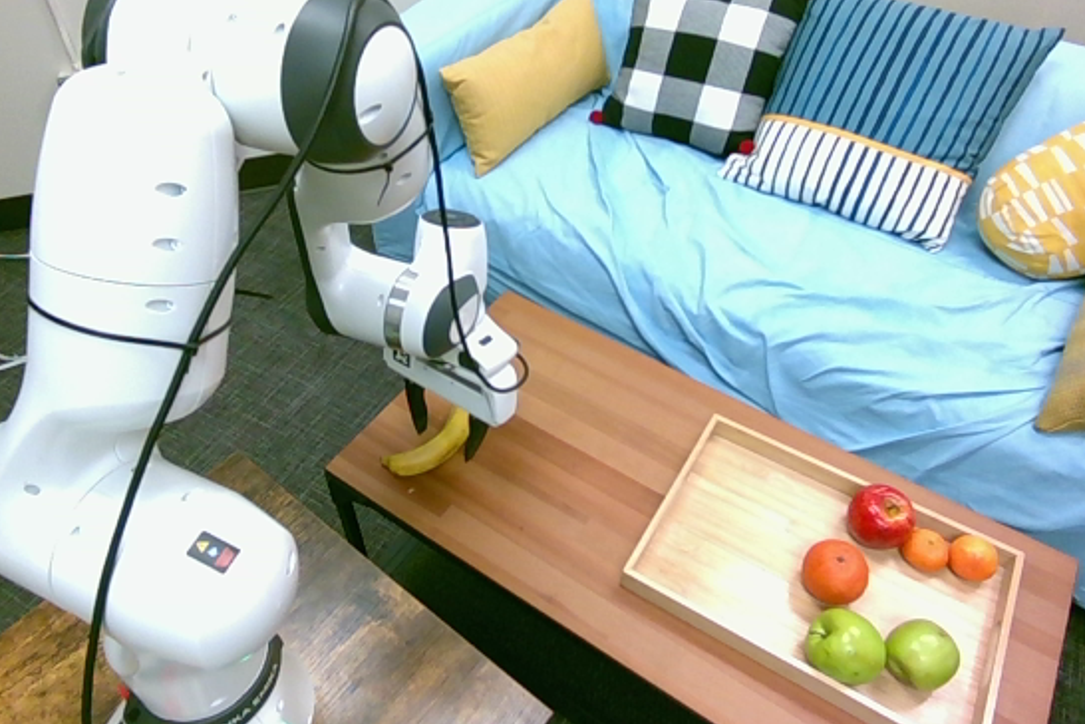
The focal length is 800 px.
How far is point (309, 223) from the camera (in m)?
0.769
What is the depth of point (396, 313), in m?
0.853
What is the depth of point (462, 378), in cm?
101.5
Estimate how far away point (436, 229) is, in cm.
89.2
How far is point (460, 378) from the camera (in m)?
1.016
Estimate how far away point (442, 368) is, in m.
1.031
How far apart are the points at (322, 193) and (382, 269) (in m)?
0.172
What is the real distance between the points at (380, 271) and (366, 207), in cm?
19.4
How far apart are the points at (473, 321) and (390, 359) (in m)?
0.227
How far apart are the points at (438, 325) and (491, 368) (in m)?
0.135
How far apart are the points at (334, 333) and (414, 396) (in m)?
0.234
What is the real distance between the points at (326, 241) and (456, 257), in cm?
15.8
